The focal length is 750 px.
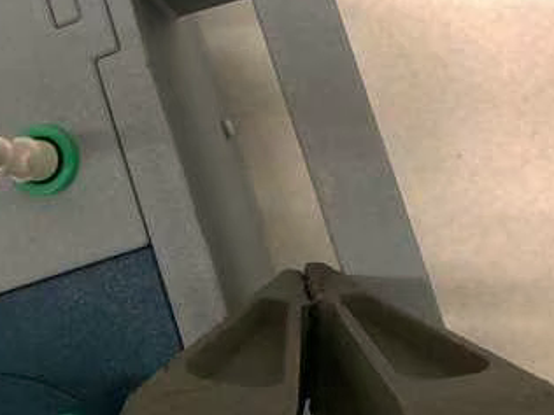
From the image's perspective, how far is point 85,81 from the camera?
0.458ft

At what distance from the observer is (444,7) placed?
0.698 ft

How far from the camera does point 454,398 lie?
0.085m

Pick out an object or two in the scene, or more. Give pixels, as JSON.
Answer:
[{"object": "grey end handle", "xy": [312, 93]}]

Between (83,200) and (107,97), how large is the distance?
0.79 inches

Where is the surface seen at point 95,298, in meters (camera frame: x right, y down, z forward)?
(-0.034, 0.017, 0.138)

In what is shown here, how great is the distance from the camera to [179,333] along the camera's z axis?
13.6 centimetres

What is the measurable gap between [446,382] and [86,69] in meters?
0.089

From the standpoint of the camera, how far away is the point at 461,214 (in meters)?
0.214

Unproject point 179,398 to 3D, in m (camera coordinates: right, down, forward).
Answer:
(-0.011, 0.021, 0.083)

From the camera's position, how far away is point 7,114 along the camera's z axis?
0.140 metres

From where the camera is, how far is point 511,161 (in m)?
0.212

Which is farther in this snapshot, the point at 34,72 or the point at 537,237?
the point at 537,237

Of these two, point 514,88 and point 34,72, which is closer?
point 34,72

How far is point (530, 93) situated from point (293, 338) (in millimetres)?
138

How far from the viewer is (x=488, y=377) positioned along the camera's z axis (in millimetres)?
90

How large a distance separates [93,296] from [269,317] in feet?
0.144
